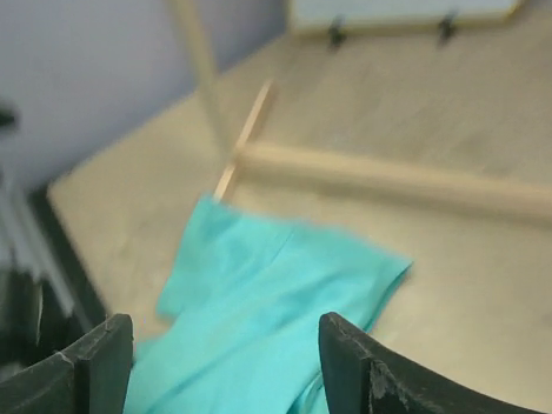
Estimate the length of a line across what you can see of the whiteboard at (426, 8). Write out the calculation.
Physical size ~ 29.0 cm
Endpoints: (288, 8), (516, 8)
Size in the image = 516 - 288 = 228 px
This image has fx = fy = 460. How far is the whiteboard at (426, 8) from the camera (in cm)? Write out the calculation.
Distance = focal length * physical size / size in the image = 460 * 29.0 / 228 = 58.5 cm
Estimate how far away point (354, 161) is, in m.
0.519
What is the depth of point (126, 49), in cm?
62.7
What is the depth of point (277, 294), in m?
0.467
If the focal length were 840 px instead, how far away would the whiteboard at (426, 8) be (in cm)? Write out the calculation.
Distance = focal length * physical size / size in the image = 840 * 29.0 / 228 = 106.8 cm
